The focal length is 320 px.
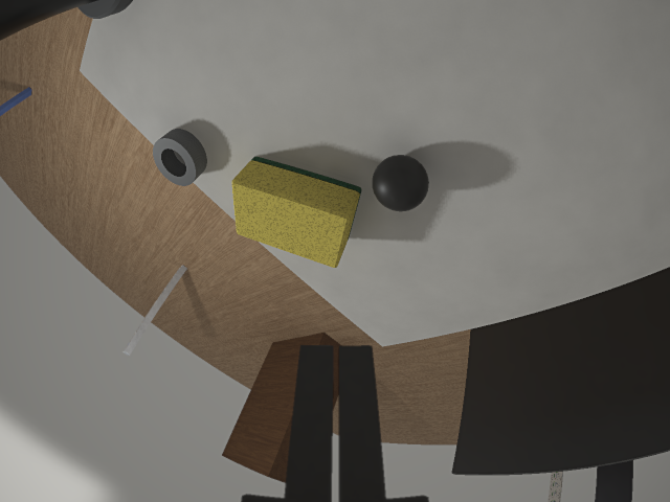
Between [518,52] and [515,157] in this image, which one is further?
[515,157]

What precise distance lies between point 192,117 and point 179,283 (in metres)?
2.66

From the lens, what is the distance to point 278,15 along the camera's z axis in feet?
0.55

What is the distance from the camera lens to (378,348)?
2276 millimetres

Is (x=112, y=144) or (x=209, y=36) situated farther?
(x=112, y=144)

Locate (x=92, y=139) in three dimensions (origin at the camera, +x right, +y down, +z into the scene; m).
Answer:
(-1.566, -0.721, 1.576)

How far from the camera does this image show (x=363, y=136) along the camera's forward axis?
221 millimetres

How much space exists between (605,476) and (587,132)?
2.00 metres

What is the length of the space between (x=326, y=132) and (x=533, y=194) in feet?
0.53

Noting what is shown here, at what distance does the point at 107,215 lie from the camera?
86.05 inches

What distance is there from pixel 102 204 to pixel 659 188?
2.89 meters

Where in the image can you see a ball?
(400, 183)

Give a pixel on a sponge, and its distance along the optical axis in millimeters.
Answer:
(294,209), 239 millimeters

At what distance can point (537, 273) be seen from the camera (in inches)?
10.10

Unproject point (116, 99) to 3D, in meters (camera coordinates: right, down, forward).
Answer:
(-0.226, -0.156, 0.253)

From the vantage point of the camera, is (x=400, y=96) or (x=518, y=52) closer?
(x=518, y=52)

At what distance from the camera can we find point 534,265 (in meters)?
0.25

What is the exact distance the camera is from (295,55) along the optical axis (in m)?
0.19

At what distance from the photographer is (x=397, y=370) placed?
2.47 metres
